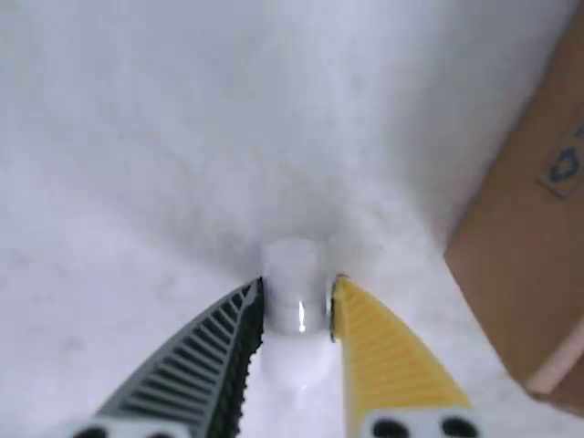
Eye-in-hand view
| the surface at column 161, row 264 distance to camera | 126 mm |
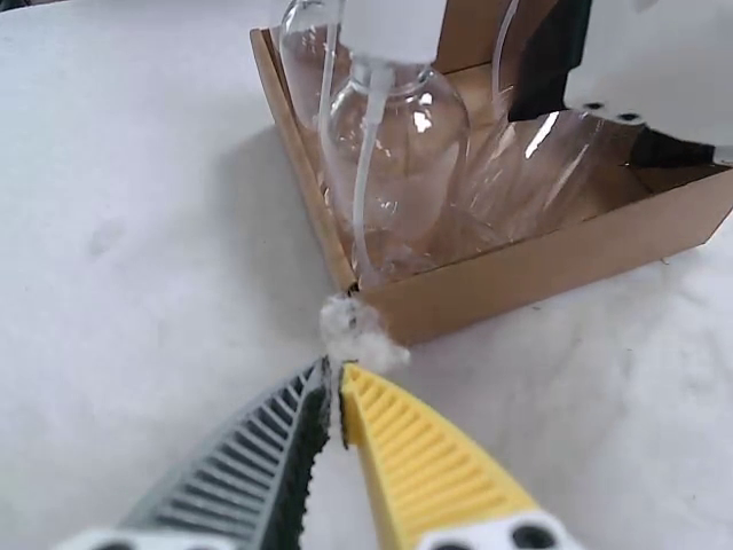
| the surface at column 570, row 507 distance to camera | 164 mm |
